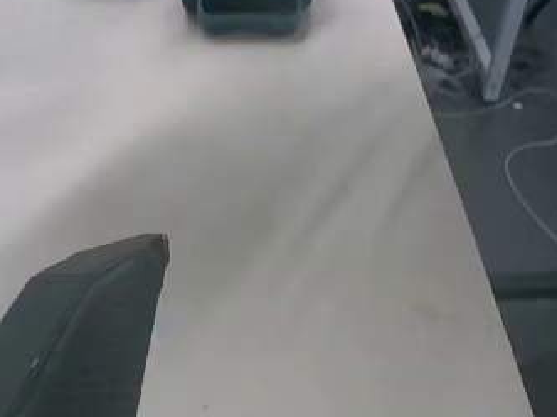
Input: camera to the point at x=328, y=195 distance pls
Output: 15 in
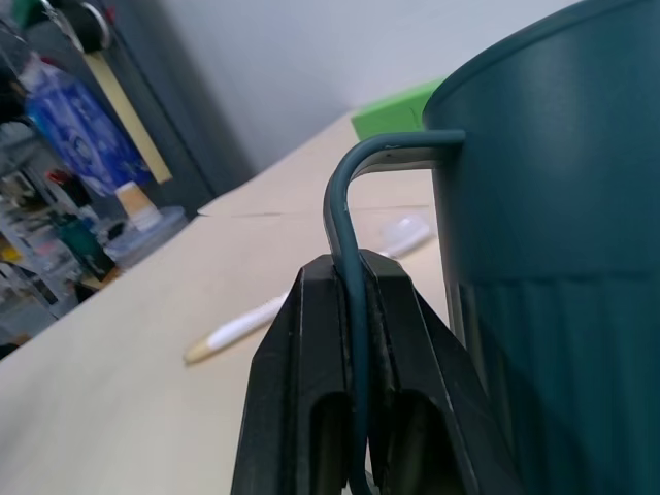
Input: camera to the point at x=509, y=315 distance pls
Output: 3 in
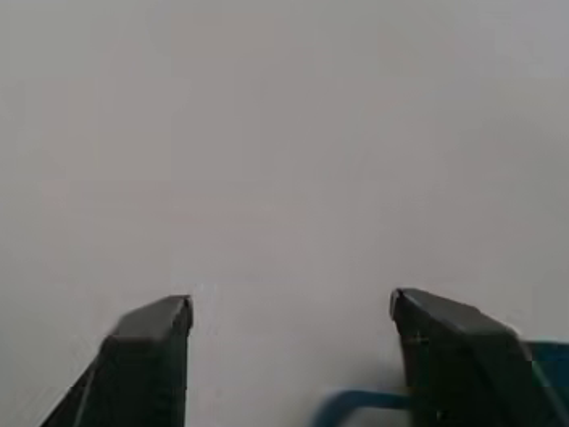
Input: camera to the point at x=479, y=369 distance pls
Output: 3 in
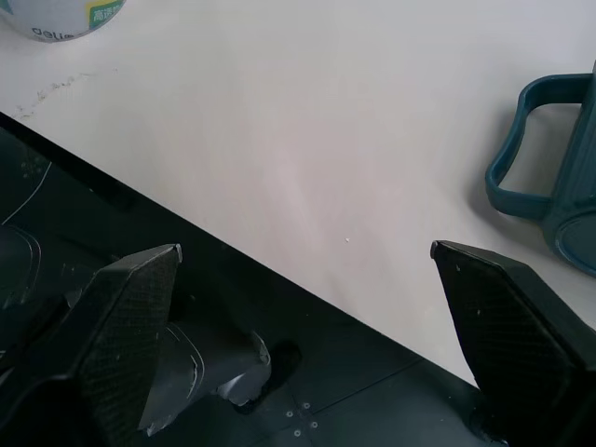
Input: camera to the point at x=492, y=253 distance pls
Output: 4 in
